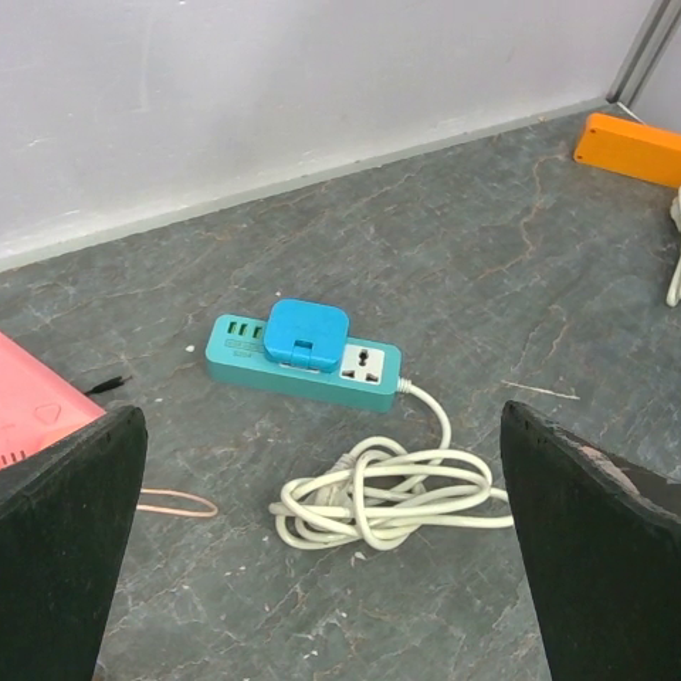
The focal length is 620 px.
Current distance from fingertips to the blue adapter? 33.7 cm
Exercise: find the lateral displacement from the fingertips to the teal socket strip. 2.7 cm to the right
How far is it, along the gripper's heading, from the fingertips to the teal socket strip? 20.5 cm
